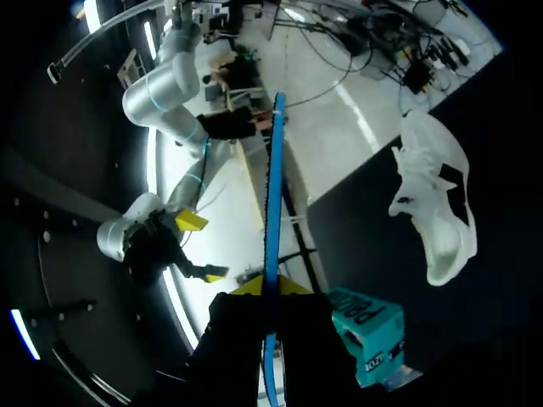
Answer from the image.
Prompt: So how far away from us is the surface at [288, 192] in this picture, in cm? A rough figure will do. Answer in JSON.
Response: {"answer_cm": 339}

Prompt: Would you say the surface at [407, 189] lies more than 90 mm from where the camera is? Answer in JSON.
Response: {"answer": true}

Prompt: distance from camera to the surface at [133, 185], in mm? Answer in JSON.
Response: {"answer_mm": 2626}

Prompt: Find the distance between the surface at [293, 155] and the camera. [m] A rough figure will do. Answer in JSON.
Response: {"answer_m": 2.77}

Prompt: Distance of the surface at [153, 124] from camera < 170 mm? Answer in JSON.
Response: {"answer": false}

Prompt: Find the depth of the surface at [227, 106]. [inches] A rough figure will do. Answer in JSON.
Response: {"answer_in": 133}

